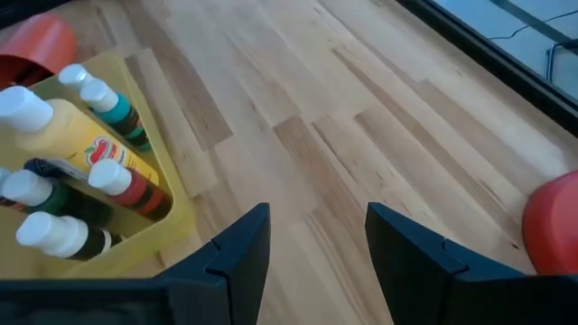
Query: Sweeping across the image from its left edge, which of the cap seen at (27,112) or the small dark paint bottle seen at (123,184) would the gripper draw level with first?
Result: the cap
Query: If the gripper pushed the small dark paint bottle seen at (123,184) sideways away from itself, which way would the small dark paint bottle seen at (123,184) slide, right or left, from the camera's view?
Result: left
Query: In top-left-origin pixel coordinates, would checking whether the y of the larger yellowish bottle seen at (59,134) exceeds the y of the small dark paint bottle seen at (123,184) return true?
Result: no
